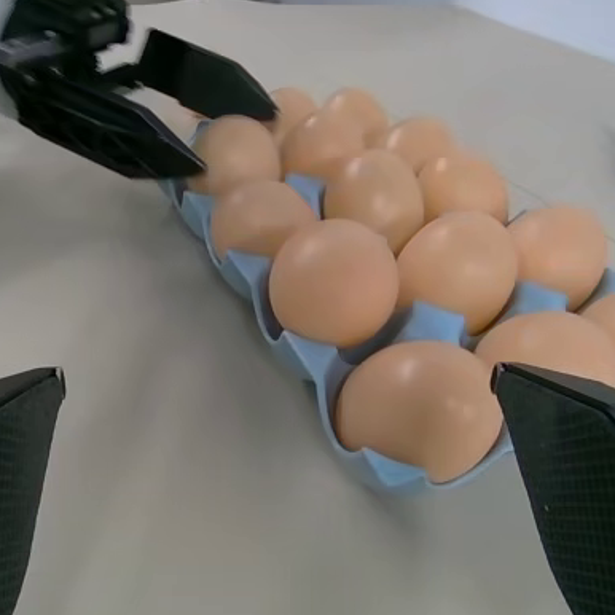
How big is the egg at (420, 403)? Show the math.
Actual size ≈ 4.4 cm
Edges: (347, 376), (498, 433)
Size in pixels = √((498 - 347)² + (433 - 376)²) = 161 px
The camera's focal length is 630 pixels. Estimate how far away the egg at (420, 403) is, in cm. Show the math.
Depth = focal length × actual size / size in pixels = 630 × 4.4 / 161 = 17.2 cm
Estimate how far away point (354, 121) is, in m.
0.336
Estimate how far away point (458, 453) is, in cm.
16.8
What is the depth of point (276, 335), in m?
0.212
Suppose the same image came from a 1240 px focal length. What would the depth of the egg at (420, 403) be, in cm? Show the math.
Depth = focal length × actual size / size in pixels = 1240 × 4.4 / 161 = 33.9 cm
